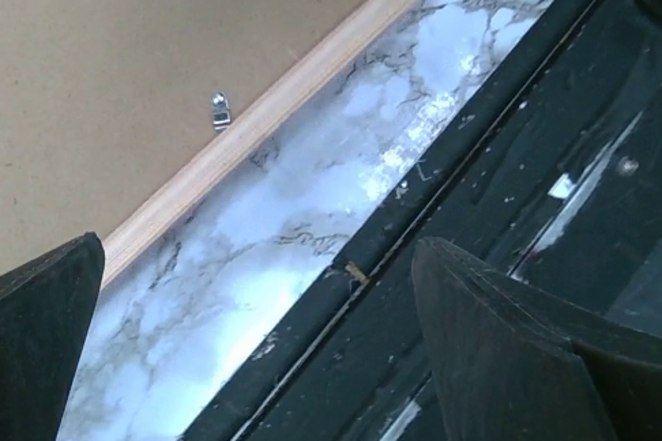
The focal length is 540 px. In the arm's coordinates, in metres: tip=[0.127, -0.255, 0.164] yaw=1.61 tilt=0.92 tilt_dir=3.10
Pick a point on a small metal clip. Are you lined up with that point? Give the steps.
Small metal clip: at (219, 102)
Spot straight below the gripper: (245, 230)
Gap right in the image: about -0.013 m
Gap up in the image: about 0.067 m
Image right, in the arm's axes = (cos(yaw), sin(yaw)) = (cos(1.61), sin(1.61)) = (-0.039, 0.999)
Image up, in the arm's axes = (-sin(yaw), cos(yaw)) = (-0.999, -0.039)
Move = gap right * image right + gap up * image up = -0.013 * (-0.039, 0.999) + 0.067 * (-0.999, -0.039) = (-0.066, -0.016) m
Target = tip + move = (0.127, -0.255) + (-0.066, -0.016) = (0.061, -0.271) m
Distance to move = sqrt((-0.066)^2 + (-0.016)^2) = 0.068 m
Lined up (within 0.02 m)? 0.068 >= 0.02, so no
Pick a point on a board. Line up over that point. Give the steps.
Board: at (53, 8)
Spot straight below the gripper: (245, 230)
Gap right in the image: about -0.101 m
Gap up in the image: about 0.118 m
Image right, in the arm's axes = (cos(yaw), sin(yaw)) = (cos(1.61), sin(1.61)) = (-0.039, 0.999)
Image up, in the arm's axes = (-sin(yaw), cos(yaw)) = (-0.999, -0.039)
Move = gap right * image right + gap up * image up = -0.101 * (-0.039, 0.999) + 0.118 * (-0.999, -0.039) = (-0.114, -0.106) m
Target = tip + move = (0.127, -0.255) + (-0.114, -0.106) = (0.013, -0.361) m
Distance to move = sqrt((-0.114)^2 + (-0.106)^2) = 0.156 m
Already lined up (within 0.02 m)? 0.156 >= 0.02, so no
